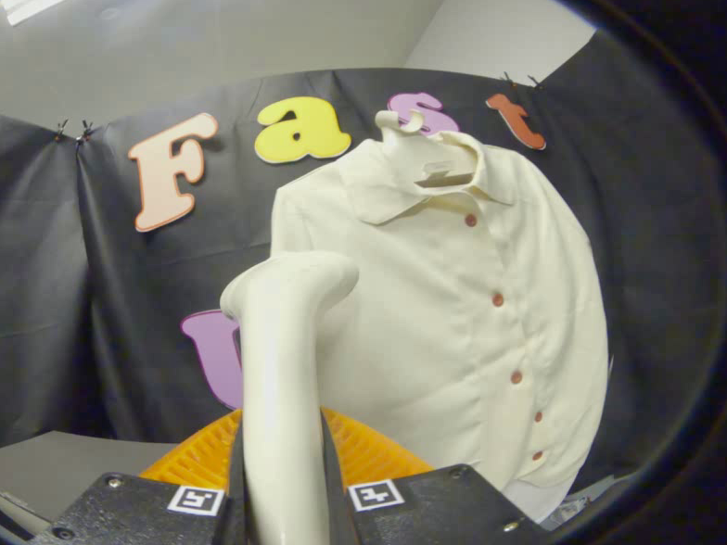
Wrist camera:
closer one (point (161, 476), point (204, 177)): point (161, 476)
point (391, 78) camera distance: 0.790 m
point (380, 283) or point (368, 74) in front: point (380, 283)
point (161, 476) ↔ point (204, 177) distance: 0.703 m
